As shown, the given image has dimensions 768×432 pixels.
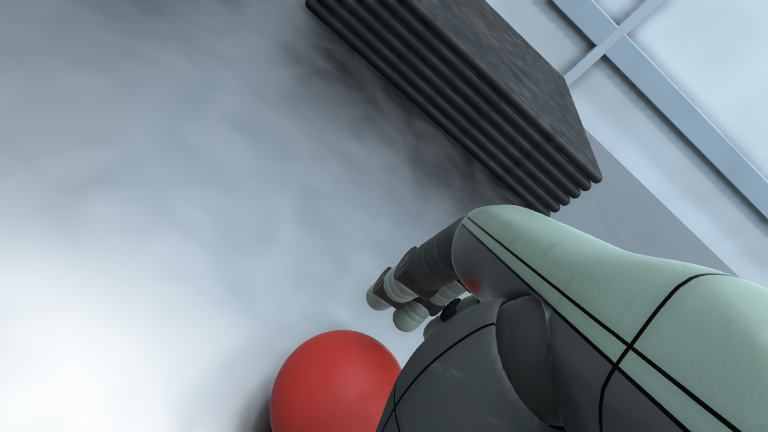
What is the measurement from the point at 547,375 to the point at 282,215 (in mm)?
241

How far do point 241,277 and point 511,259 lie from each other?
0.18 m

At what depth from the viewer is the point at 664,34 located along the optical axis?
50.87 inches

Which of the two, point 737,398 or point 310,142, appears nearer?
point 737,398

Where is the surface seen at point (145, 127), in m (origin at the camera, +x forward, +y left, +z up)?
(0.265, 0.161, 0.060)

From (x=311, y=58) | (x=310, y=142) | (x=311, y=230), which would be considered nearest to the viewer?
(x=311, y=230)

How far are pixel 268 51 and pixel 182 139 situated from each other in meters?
0.19

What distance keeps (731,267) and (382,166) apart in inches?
75.01

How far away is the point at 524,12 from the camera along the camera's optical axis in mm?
1369

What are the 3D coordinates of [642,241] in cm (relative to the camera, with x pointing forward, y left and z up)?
(93.8, -61.7, -6.1)

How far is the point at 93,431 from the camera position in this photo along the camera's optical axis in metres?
0.16

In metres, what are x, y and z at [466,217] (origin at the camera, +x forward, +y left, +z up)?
(0.151, -0.032, -0.001)

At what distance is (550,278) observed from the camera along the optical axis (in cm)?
8.9

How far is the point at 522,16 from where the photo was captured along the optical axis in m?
1.38

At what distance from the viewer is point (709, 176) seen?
1.48 meters

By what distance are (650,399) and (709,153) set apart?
1.77 metres

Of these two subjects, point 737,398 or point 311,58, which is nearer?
point 737,398

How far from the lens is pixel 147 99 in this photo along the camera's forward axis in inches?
11.03

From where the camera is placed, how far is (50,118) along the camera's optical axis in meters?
0.23

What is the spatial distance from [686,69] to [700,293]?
1.67 meters

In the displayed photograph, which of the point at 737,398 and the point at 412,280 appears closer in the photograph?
the point at 737,398

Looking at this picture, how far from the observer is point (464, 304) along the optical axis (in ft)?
0.74

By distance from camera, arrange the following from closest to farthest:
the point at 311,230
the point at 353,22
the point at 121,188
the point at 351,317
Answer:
the point at 121,188
the point at 351,317
the point at 311,230
the point at 353,22
